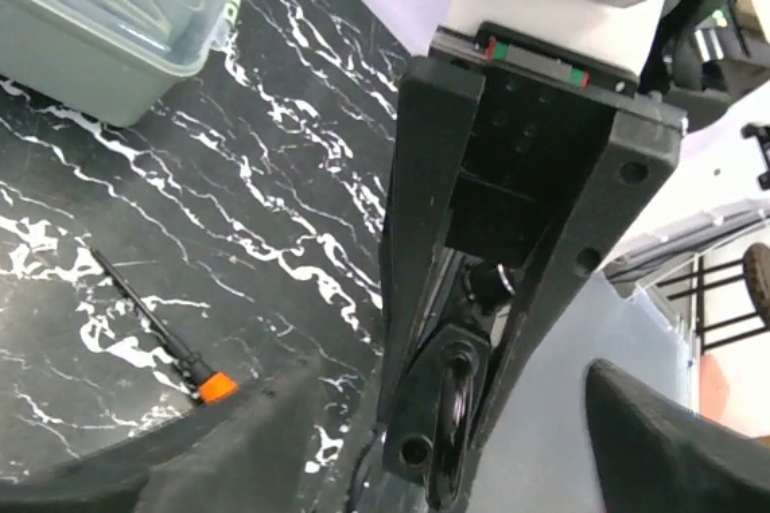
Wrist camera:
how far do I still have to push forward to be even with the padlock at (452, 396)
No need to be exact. About 1 cm along the axis.
